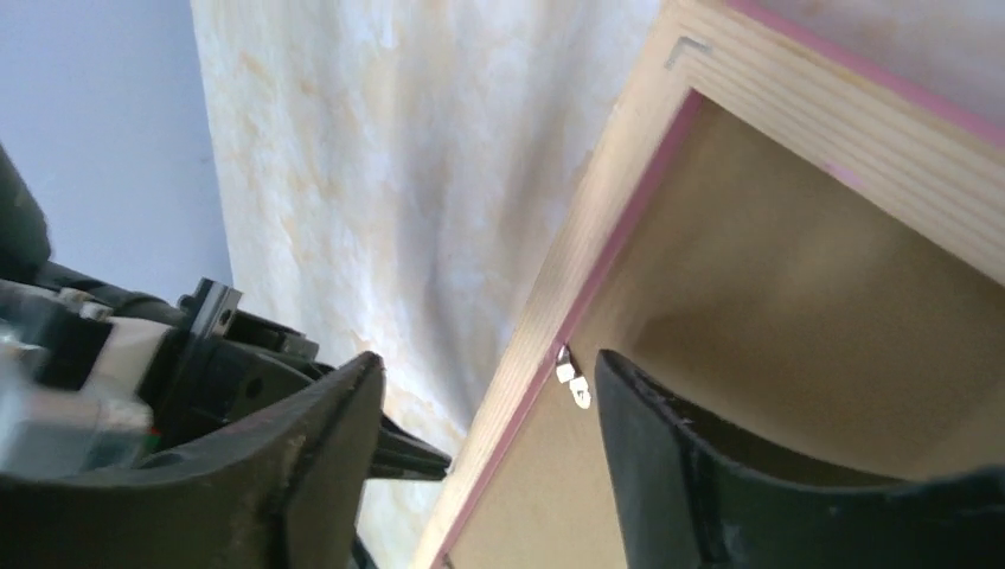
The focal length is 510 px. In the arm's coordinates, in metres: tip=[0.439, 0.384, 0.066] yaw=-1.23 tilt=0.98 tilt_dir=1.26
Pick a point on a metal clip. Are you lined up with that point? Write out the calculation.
Metal clip: at (567, 372)
Where the gripper would land if it went straight down: (565, 329)
Gap right in the picture ~ 0.000 m
Gap up in the picture ~ -0.016 m
Picture right, in the arm's axes = (cos(yaw), sin(yaw)) = (cos(-1.23), sin(-1.23)) = (0.334, -0.942)
Picture up, in the arm's axes = (-sin(yaw), cos(yaw)) = (0.942, 0.334)
Move = gap right * picture right + gap up * picture up = 0.000 * (0.334, -0.942) + (-0.016) * (0.942, 0.334) = (-0.015, -0.005) m
New position = tip + move = (0.439, 0.384) + (-0.015, -0.005) = (0.424, 0.379) m
Distance to move = sqrt((-0.015)**2 + (-0.005)**2) = 0.016 m
Lined up (within 0.02 m)? 0.016 < 0.02, so yes
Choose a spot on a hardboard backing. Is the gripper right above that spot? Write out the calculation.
Hardboard backing: at (800, 314)
Where the gripper would land if it went straight down: (565, 329)
Gap right in the picture ~ 0.067 m
Gap up in the picture ~ 0.026 m
Picture right, in the arm's axes = (cos(yaw), sin(yaw)) = (cos(-1.23), sin(-1.23)) = (0.334, -0.942)
Picture up, in the arm's axes = (-sin(yaw), cos(yaw)) = (0.942, 0.334)
Move = gap right * picture right + gap up * picture up = 0.067 * (0.334, -0.942) + 0.026 * (0.942, 0.334) = (0.047, -0.054) m
New position = tip + move = (0.439, 0.384) + (0.047, -0.054) = (0.486, 0.330) m
Distance to move = sqrt(0.047**2 + (-0.054)**2) = 0.072 m
Lined up (within 0.02 m)? 0.072 >= 0.02, so no
